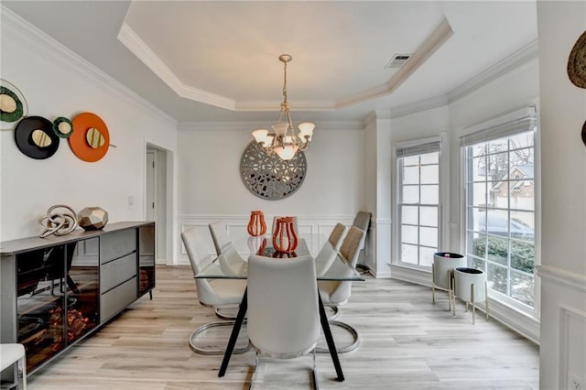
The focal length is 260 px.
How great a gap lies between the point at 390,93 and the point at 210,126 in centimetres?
306

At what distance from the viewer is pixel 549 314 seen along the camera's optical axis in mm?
1257

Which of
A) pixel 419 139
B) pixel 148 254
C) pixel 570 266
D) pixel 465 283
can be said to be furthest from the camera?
pixel 419 139

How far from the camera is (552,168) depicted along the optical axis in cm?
126

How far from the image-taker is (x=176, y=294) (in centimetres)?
345

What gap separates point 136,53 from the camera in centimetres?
245

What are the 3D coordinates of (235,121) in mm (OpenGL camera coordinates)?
(-1012, 1303, -4660)

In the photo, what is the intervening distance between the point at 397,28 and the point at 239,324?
2.74 m

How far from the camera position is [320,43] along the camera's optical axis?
2475 mm

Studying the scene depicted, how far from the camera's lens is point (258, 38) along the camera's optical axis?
2.38m

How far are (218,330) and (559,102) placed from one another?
2.95 metres

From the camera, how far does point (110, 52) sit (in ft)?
7.88

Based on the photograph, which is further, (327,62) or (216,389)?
(327,62)

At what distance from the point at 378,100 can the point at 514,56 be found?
150 centimetres

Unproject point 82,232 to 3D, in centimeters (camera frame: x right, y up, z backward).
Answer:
(-189, -33, -237)

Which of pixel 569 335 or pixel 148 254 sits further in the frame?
pixel 148 254

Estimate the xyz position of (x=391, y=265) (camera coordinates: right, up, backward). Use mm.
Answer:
(1546, -1115, -4141)

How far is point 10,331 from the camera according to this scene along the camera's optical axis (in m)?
1.70

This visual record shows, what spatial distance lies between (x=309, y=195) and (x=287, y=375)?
312 cm

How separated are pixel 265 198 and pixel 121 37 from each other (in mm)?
3000

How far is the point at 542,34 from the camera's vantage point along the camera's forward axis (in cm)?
129

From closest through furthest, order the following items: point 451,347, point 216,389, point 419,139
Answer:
point 216,389
point 451,347
point 419,139
